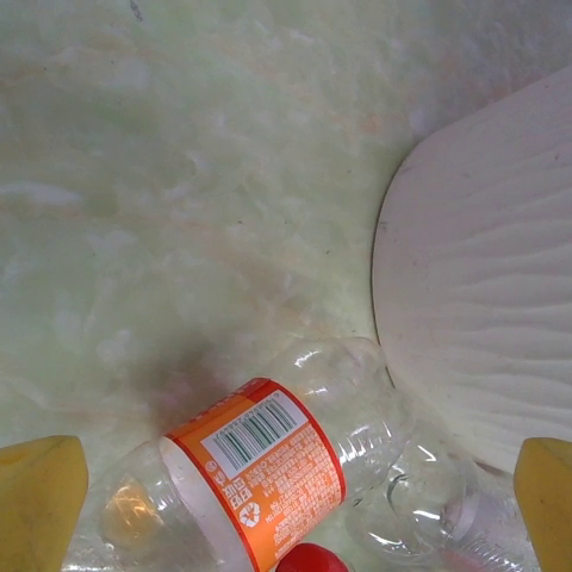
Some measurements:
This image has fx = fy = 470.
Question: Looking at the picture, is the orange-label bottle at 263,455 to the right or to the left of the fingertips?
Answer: Left

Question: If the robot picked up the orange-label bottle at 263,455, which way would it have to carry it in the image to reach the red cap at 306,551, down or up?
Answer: Down

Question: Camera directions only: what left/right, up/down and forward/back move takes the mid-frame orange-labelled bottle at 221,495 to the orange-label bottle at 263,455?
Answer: Right by 1.2 cm, up by 0.8 cm and forward by 1.0 cm

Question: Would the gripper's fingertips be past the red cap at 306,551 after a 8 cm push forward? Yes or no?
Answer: Yes

